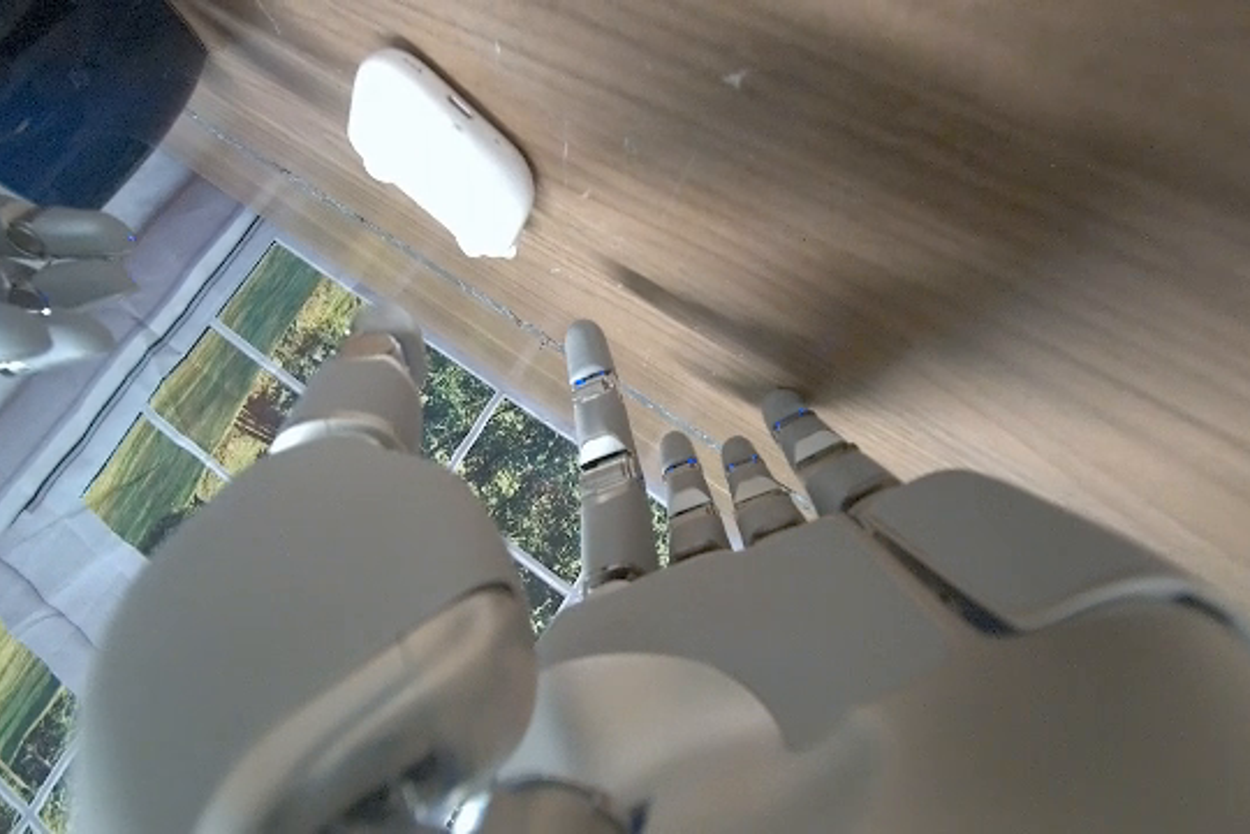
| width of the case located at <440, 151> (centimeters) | 3.5 |
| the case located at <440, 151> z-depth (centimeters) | 15.6 |
